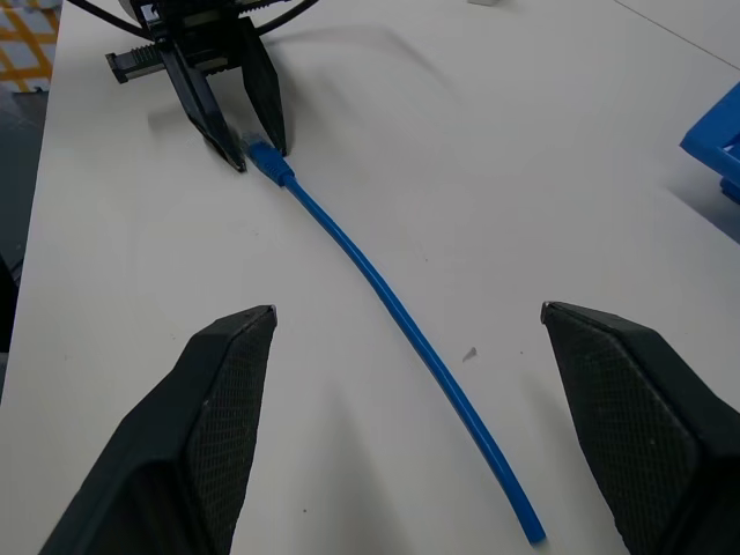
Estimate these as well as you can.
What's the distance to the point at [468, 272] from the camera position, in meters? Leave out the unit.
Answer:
0.190
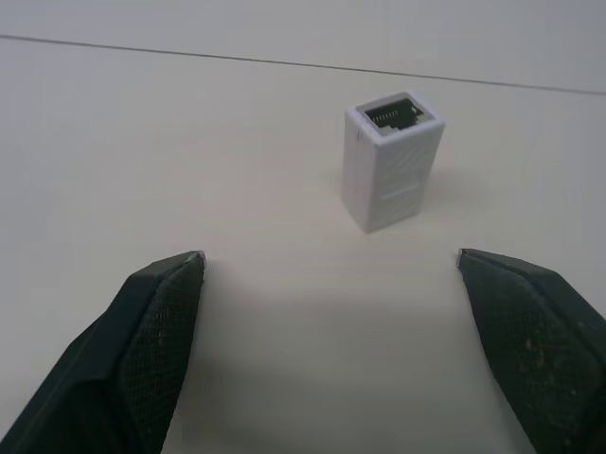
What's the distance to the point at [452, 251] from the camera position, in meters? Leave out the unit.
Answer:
0.106
